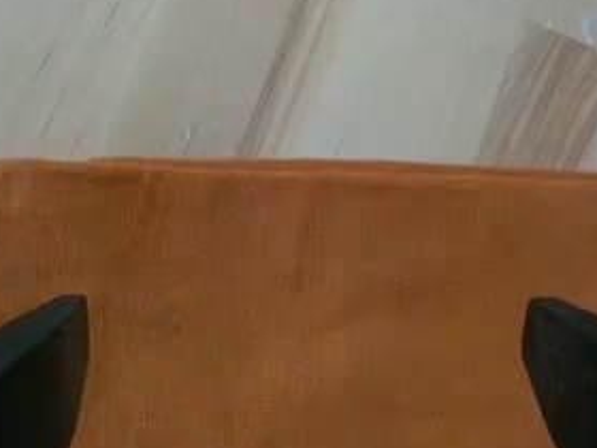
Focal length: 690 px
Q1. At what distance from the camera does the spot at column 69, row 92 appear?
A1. 16.6cm

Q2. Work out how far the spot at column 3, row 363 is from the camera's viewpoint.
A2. 7.7cm

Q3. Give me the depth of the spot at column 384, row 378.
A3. 16.3cm

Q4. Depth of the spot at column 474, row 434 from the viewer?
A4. 16.5cm

